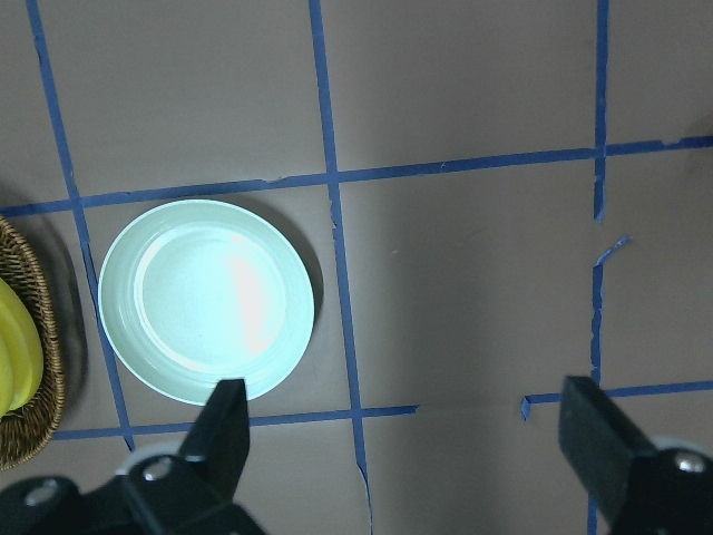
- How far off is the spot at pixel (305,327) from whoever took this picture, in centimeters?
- 48.3 centimeters
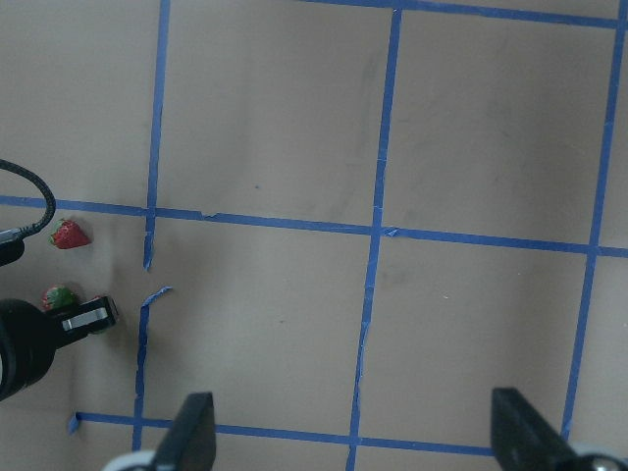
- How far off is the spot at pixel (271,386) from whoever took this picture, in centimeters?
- 50.7 centimeters
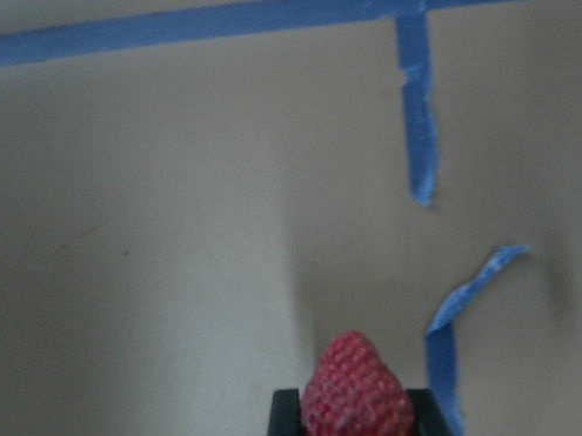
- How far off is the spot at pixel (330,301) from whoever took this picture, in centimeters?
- 17.4 centimeters
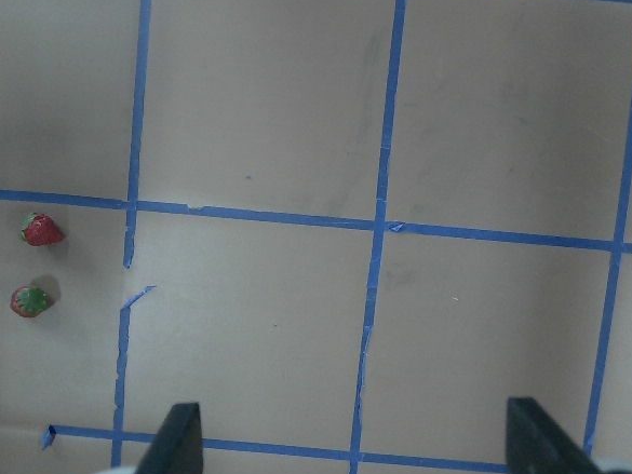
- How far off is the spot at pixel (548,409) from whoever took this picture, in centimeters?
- 51.1 centimeters
